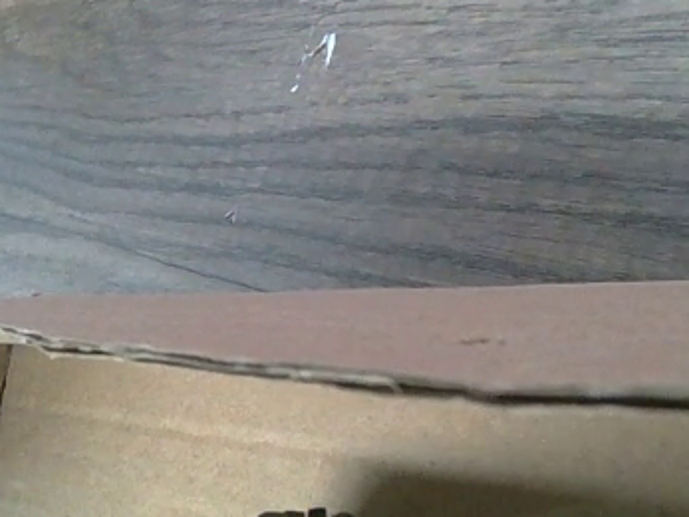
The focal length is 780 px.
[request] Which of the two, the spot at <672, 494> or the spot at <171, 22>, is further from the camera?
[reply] The spot at <171, 22>.
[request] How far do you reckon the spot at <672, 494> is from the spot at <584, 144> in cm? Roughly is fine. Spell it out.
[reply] Eleven centimetres.
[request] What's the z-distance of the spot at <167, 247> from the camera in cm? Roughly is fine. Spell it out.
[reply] Twenty-eight centimetres.
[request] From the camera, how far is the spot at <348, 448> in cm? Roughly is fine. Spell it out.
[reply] Twelve centimetres.
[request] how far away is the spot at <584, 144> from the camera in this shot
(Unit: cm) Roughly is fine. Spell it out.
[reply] Nineteen centimetres.
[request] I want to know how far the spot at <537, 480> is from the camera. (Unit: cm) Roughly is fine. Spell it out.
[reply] Eleven centimetres.
